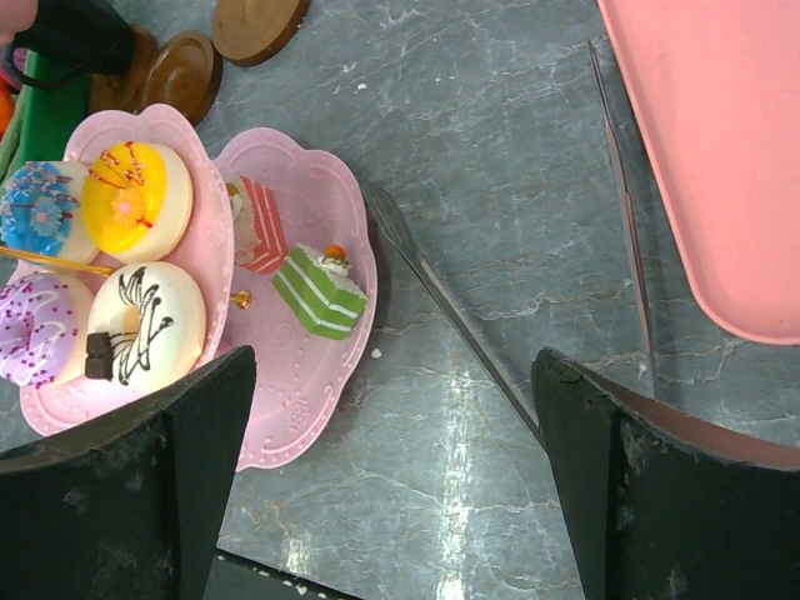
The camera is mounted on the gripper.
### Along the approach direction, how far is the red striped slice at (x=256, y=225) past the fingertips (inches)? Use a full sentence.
Looking down the gripper's axis, the fingertips are behind the red striped slice at (x=256, y=225) by 7.2in.

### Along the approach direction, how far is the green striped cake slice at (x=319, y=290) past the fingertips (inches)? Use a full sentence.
Looking down the gripper's axis, the fingertips are behind the green striped cake slice at (x=319, y=290) by 4.5in.

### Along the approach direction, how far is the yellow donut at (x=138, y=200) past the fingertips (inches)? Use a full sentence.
Looking down the gripper's axis, the fingertips are behind the yellow donut at (x=138, y=200) by 4.6in.

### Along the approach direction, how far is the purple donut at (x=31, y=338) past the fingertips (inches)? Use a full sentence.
Looking down the gripper's axis, the fingertips are behind the purple donut at (x=31, y=338) by 3.0in.

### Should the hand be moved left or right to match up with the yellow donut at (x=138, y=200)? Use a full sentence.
Relative to the gripper, the yellow donut at (x=138, y=200) is on the left.

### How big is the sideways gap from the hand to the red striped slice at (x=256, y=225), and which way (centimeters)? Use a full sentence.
To line the gripper up with the red striped slice at (x=256, y=225), it needs to move 9.6cm left.

